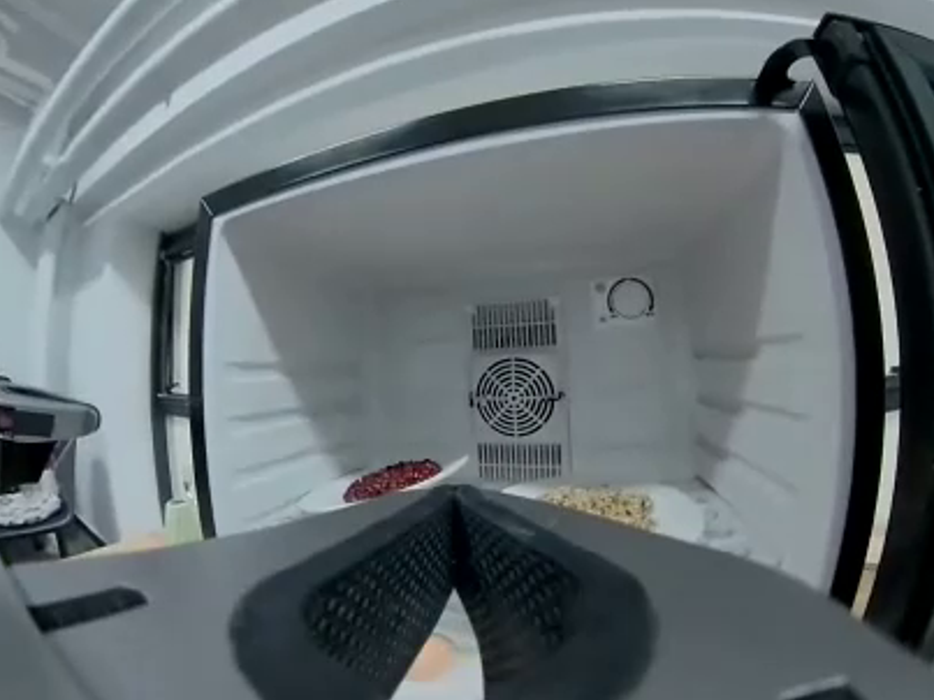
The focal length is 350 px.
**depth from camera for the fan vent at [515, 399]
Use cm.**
35.4 centimeters

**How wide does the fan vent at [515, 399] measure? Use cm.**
8.4 centimeters

